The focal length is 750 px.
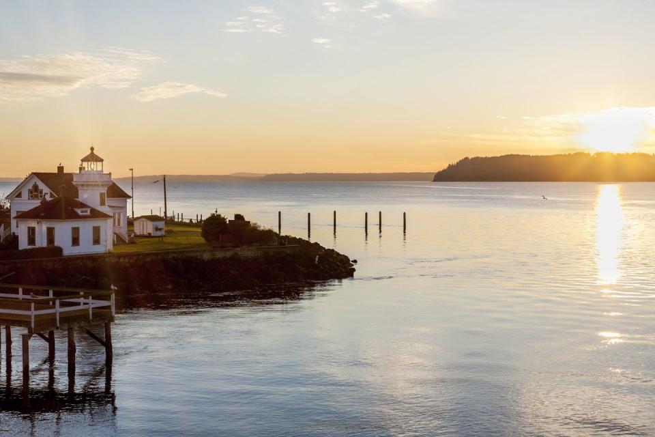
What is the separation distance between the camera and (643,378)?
3428 cm

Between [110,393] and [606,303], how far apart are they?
37.2 metres

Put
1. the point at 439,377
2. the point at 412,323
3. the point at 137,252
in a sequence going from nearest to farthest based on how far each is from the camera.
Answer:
the point at 439,377 → the point at 412,323 → the point at 137,252

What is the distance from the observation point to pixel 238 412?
29500 millimetres

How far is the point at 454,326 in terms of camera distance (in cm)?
4616

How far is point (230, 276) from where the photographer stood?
62406mm

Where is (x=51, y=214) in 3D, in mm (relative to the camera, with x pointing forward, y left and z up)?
(57375, 20999, 286)

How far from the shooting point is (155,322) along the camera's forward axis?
151 ft

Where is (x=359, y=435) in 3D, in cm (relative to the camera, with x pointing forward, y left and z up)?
(2712, -117, -782)

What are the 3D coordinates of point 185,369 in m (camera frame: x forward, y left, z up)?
(35.47, 6.66, -7.08)

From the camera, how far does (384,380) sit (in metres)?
33.8

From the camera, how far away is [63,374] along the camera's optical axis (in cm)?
3384

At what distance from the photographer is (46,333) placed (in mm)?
41688

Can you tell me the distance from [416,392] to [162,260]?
32.9 metres

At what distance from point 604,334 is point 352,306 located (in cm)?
1725

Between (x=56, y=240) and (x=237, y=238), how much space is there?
65.6 ft

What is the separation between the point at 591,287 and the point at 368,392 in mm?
37063

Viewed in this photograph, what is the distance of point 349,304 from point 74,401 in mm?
26715

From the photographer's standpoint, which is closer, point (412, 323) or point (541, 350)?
point (541, 350)

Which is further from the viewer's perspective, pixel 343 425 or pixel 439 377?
pixel 439 377

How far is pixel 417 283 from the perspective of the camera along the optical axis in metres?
65.4

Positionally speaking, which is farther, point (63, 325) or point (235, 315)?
point (235, 315)

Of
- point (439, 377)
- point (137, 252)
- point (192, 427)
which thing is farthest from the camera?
point (137, 252)
